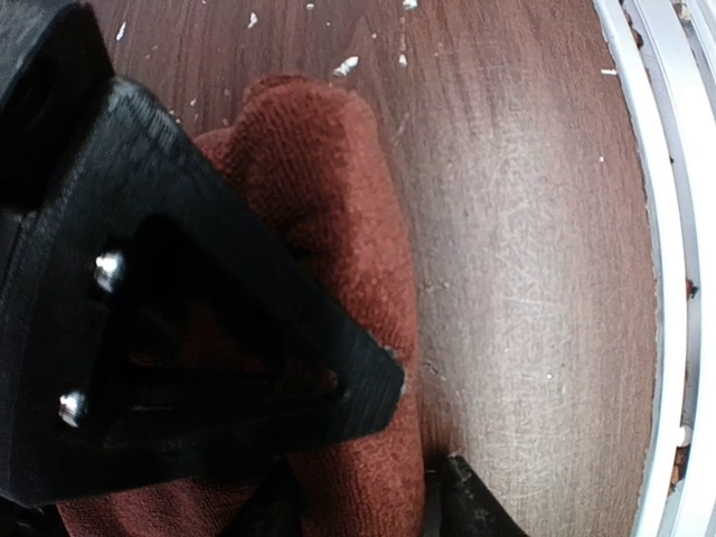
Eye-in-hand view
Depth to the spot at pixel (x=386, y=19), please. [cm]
about 10.0 cm
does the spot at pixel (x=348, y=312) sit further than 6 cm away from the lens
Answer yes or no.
yes
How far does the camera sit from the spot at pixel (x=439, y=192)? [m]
about 0.099 m
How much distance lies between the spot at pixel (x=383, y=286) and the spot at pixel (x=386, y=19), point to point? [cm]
about 8.6 cm
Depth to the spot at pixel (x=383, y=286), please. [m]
about 0.081 m
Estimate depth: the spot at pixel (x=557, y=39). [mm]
about 95 mm
